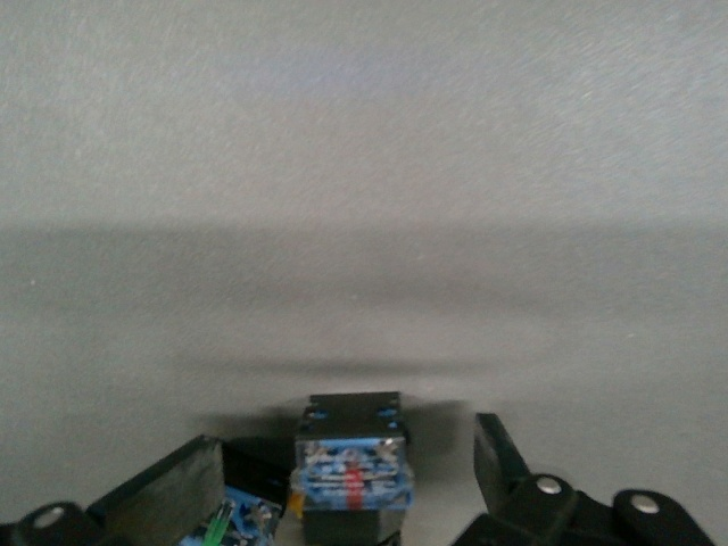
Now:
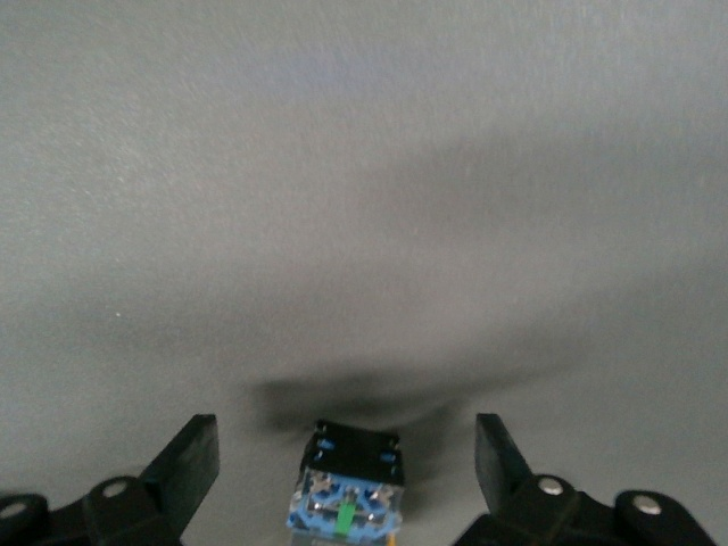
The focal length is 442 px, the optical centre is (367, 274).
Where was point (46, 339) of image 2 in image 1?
out of view
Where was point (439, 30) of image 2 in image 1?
[433, 114]
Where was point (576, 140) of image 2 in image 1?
[529, 258]
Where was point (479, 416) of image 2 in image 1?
on the gripper
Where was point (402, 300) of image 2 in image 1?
[321, 354]
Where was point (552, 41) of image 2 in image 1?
[534, 160]
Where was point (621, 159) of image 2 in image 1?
[565, 289]
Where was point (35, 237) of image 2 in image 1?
out of view
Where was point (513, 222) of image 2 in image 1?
[449, 314]
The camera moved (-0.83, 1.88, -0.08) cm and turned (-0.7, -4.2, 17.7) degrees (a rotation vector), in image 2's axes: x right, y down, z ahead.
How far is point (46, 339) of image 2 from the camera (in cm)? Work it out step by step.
Same point in image 1: out of view, so can't triangulate
Depth by eye: about 16.0 cm
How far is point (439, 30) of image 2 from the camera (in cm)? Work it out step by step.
Same point in image 1: (433, 114)
Lens distortion: small
With the camera's turn undone = (433, 114) rotated by (0.7, 4.2, -17.7) degrees = (413, 89)
Parallax in y = 89 - 30 = 59 px
Pixels from centre = 89 - 274 = -185 px
Depth = (focal length * move down - pixels from centre * move ahead) / parallax = (442 * 1.88 - (-185) * (-0.08)) / 59 = (830.96 - 14.8) / 59 = 816.16 / 59 = 13.8 cm
